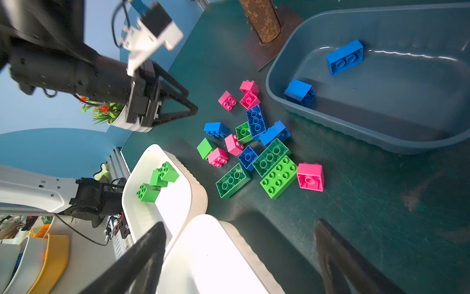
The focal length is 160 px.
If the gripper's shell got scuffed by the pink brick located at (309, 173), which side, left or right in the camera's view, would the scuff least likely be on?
left
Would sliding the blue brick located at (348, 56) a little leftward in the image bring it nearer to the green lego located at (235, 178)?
yes
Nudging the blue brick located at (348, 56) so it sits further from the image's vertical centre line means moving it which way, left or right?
right
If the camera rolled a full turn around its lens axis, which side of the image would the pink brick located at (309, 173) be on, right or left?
right
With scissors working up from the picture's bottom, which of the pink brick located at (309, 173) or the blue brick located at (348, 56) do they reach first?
the pink brick
